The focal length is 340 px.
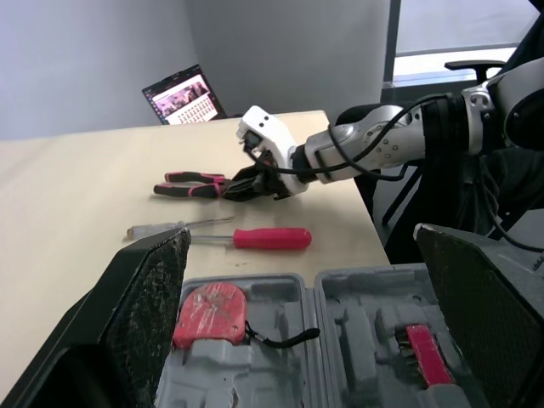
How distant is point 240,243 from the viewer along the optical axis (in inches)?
14.45

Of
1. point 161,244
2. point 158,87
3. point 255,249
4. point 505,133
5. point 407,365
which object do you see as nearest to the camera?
point 161,244

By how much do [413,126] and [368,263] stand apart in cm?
14.0

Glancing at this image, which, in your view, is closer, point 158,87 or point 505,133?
point 505,133

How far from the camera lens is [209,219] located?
0.418 metres

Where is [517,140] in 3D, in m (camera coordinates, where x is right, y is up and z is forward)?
(0.204, 0.054, 0.280)

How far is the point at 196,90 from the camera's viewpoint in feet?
3.409

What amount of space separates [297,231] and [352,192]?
4.62 inches

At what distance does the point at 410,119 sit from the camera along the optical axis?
32.6cm

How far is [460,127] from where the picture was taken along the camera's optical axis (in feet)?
1.017

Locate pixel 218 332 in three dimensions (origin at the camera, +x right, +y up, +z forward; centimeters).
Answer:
(-4.5, -10.2, 26.8)

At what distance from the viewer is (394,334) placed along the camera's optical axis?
0.256 m

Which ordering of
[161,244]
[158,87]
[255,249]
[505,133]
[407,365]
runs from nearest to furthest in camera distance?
1. [161,244]
2. [407,365]
3. [505,133]
4. [255,249]
5. [158,87]

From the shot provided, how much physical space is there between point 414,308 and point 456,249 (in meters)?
0.220

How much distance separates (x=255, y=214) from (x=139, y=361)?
13.92 inches

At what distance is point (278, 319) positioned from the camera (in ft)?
0.917

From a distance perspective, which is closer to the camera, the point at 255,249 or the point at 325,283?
the point at 325,283

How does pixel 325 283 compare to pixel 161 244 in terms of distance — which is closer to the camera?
pixel 161 244

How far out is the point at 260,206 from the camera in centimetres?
43.0

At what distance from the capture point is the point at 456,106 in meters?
0.308

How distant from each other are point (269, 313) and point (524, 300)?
0.244 m

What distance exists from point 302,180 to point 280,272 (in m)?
0.116

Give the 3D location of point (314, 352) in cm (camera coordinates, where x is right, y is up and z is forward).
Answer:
(2.9, -10.8, 24.6)
